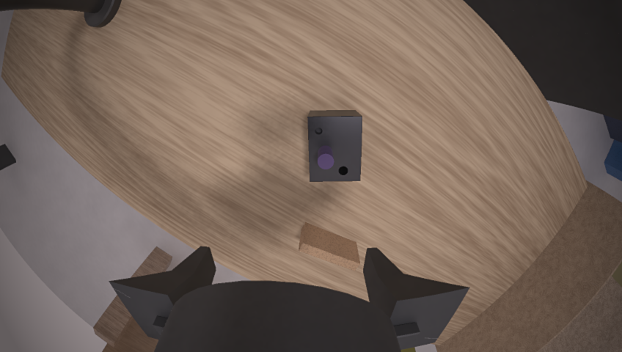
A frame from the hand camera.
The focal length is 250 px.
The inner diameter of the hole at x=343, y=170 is 11 millimeters.
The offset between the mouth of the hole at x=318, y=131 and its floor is 13 millimeters.
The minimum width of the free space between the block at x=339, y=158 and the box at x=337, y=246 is 92 millimeters.
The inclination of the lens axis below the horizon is 68°.
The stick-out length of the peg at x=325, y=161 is 33 millimeters.
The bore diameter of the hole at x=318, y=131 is 8 millimeters.
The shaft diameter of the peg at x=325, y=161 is 16 millimeters.
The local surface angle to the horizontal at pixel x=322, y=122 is 0°.
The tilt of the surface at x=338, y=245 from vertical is 0°.
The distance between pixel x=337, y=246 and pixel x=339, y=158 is 145 millimeters.
